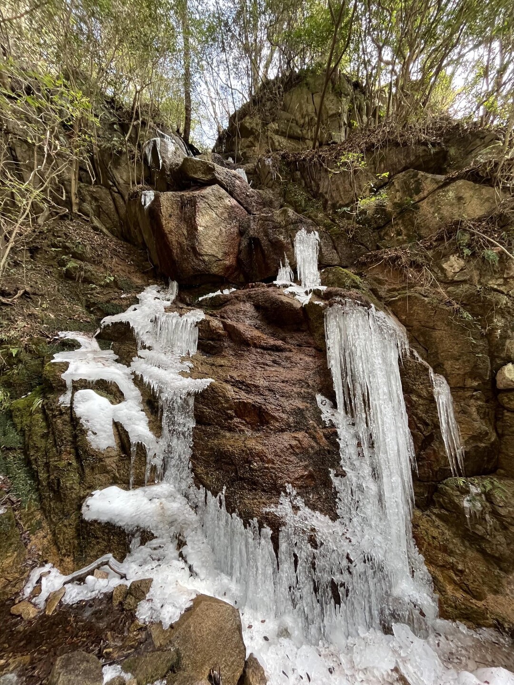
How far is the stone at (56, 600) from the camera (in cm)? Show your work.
Endpoints: (63, 586), (46, 615)
Real span ≈ 33.1 cm
Span in the image = sqrt((63 - 46)^2 + (615 - 586)^2) = 34 px
Focal length ≈ 280 px
Depth = focal length * real span / span in the image = 280 * 33.1 / 34 = 272.6 cm
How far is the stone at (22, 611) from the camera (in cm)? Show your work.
Endpoints: (14, 605), (37, 615)
Real span ≈ 24.1 cm
Span in the image = sqrt((37 - 14)^2 + (615 - 605)^2) = 25 px
Depth = focal length * real span / span in the image = 280 * 24.1 / 25 = 269.9 cm
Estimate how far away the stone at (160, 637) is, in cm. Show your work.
Endpoints: (159, 621), (159, 648)
Real span ≈ 24.3 cm
Span in the image = 648 - 621 = 27 px
Depth = focal length * real span / span in the image = 280 * 24.3 / 27 = 252.0 cm
